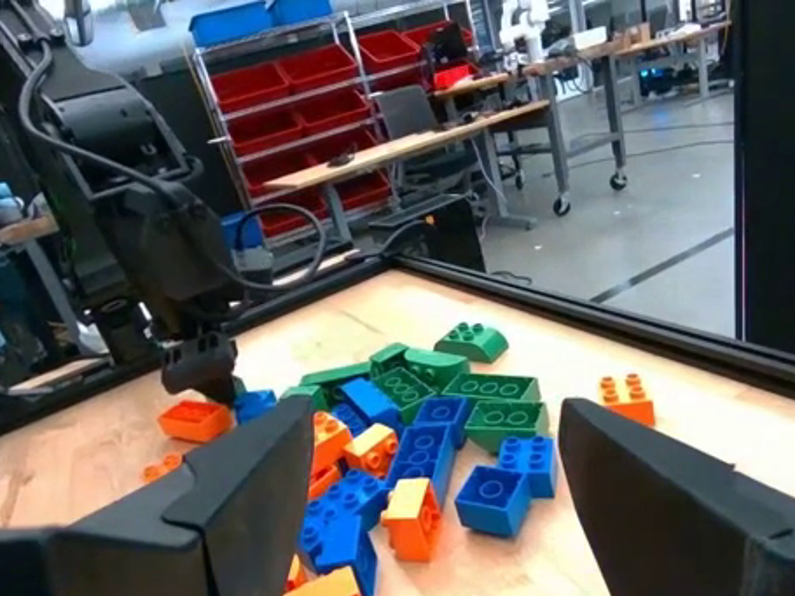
Compared to the orange block near (371, 451), does the blue block near (495, 497) lie to the left or the right in this wrist-camera image? Return JSON.
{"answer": "right"}

camera frame: the location of the green block near (476, 341) relative to the orange block near (371, 451), as left/right, up/down, forward/back distances? Report lengths in cm. Count right and down and forward as positive. Return JSON.
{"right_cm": 8.8, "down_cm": -6.6, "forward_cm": 13.2}

Quick one: in the image, is the blue block near (495, 497) down or up from the green block near (476, 341)? Return JSON.
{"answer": "down"}

Is the orange block near (371, 451) less than 7 centimeters in width? Return JSON.
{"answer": true}

